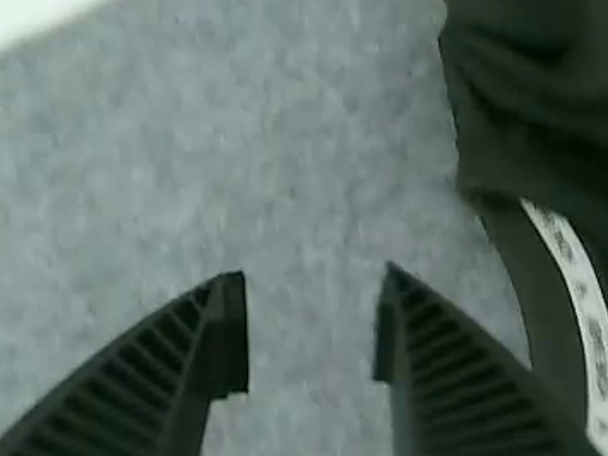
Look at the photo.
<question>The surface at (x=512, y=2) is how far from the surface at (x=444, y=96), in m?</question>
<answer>0.047m</answer>
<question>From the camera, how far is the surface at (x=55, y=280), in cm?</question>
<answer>33.5cm</answer>
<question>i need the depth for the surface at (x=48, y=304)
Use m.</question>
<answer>0.333m</answer>
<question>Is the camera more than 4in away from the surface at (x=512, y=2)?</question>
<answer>Yes</answer>
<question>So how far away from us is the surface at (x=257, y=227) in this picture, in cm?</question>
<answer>31.1cm</answer>
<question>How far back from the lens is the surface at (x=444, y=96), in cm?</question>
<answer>29.7cm</answer>
